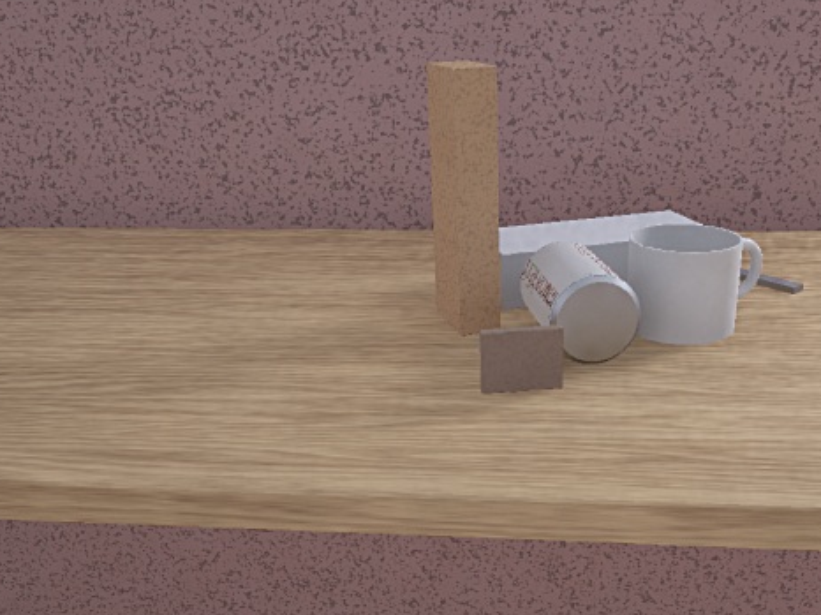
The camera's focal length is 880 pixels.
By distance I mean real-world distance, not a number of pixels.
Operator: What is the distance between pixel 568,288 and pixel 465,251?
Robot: 10.8 centimetres.
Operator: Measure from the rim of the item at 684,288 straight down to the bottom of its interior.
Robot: 7.7 centimetres.
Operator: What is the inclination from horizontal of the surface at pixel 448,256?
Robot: 90 degrees.
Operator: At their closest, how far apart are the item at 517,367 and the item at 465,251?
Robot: 11.2 centimetres.
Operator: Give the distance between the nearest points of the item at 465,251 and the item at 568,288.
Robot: 2.0 centimetres.
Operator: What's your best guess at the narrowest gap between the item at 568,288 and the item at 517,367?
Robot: 2.7 centimetres.
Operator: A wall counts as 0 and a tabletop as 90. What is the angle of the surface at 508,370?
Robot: 0 degrees.
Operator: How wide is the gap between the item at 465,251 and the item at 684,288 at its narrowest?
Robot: 11.2 centimetres.
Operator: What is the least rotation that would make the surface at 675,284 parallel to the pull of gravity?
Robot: 0 degrees.
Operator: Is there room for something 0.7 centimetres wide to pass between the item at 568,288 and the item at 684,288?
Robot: Yes.
